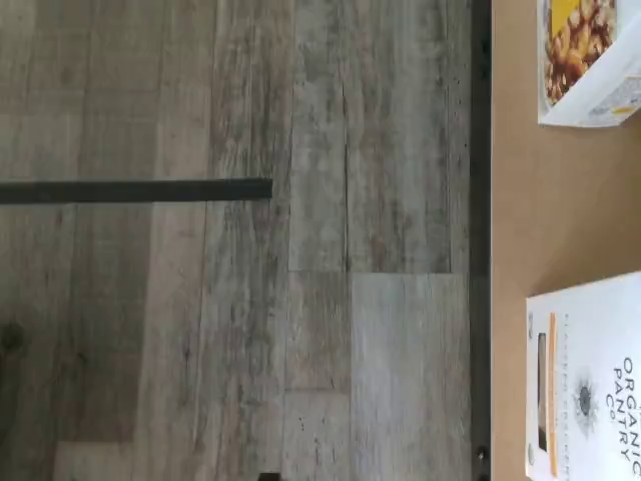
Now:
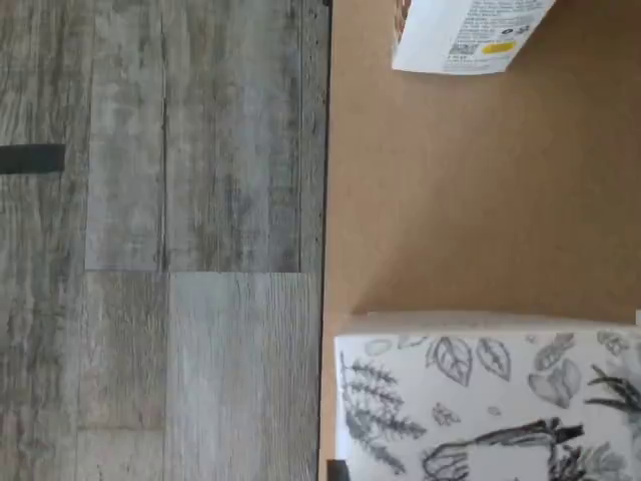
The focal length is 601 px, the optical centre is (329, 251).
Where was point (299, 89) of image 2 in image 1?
[447, 137]
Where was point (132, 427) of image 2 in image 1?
[326, 389]
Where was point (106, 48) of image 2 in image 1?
[302, 108]
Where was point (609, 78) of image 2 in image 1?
out of view
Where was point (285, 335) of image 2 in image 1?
[440, 321]
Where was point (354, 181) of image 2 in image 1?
[511, 203]
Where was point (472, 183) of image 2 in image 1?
[598, 204]
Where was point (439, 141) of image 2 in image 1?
[573, 174]
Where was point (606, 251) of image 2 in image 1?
out of view
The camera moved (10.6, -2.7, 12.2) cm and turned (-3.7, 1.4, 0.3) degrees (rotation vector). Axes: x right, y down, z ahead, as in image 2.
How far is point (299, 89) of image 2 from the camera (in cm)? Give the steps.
In image 1: (447, 137)
Lens distortion: small
Without the rotation = (447, 137) rotated by (3.7, -1.4, -0.3) degrees = (433, 96)
Parallax in x = 433 - 299 = 134 px
Pixels from centre = 433 - 329 = 104 px
Depth = (focal length * move right - pixels from centre * move ahead) / parallax = (601 * 10.6 - 104 * 12.2) / 134 = (6370.6 - 1268.8) / 134 = 5101.8 / 134 = 38.1 cm
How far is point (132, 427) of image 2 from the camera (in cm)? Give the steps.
In image 1: (326, 389)
Lens distortion: small
Without the rotation = (326, 389) rotated by (3.7, -1.4, -0.3) degrees = (312, 349)
Parallax in x = 312 - 132 = 180 px
Pixels from centre = 312 - 329 = -17 px
Depth = (focal length * move right - pixels from centre * move ahead) / parallax = (601 * 10.6 - (-17) * 12.2) / 180 = (6370.6 - (-207.4)) / 180 = 6578 / 180 = 36.5 cm
